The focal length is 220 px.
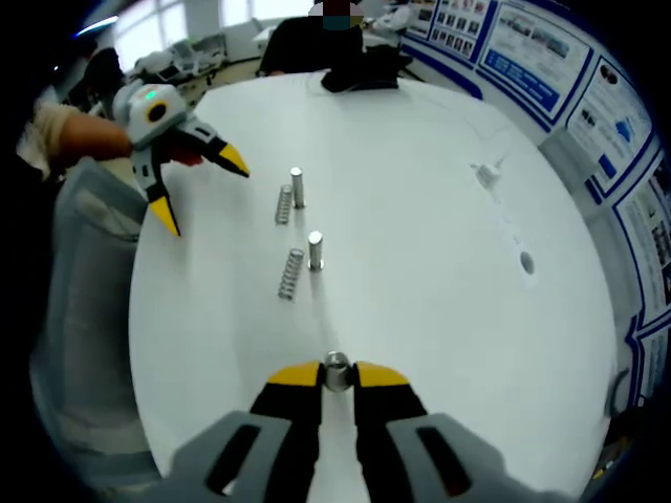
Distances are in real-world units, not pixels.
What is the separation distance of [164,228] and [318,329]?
251 millimetres

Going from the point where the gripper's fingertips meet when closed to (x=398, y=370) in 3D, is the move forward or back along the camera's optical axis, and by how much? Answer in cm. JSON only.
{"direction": "forward", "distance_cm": 7.0}

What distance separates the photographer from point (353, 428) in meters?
0.167

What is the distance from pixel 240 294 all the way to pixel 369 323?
13.5 cm

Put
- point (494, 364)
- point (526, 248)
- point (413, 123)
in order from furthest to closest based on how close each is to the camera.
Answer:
point (413, 123), point (526, 248), point (494, 364)

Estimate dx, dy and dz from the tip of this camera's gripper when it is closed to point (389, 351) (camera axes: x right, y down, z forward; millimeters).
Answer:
(46, 29, 77)

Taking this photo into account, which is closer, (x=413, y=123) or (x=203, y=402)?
(x=203, y=402)

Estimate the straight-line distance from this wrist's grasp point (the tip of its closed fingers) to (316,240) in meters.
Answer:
0.099

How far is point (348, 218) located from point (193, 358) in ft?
0.786

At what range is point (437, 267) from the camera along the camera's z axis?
24.7cm

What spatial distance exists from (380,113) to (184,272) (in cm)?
46.1

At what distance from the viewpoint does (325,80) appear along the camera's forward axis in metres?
0.413

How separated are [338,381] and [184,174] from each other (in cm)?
36.9

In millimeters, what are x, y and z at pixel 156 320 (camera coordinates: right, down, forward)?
(-213, 70, 185)

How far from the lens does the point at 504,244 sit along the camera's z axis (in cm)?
27.8

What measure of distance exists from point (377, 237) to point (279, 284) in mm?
124

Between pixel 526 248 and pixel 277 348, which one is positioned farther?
pixel 526 248

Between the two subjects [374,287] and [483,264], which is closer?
[374,287]

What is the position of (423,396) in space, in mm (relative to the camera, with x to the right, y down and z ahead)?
(86, 141, 184)

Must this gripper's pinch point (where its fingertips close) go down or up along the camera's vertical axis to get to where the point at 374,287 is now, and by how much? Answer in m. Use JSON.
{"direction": "up", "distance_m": 0.032}

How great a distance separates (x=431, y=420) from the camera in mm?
50

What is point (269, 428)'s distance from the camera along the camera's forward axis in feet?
0.156

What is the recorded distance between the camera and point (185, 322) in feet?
0.626

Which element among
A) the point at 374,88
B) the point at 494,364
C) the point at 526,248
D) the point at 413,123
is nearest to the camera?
the point at 494,364

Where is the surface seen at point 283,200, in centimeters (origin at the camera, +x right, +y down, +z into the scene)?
(-6.8, -7.2, 25.7)

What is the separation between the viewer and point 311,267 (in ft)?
0.759

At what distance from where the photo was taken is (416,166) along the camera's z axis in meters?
0.323
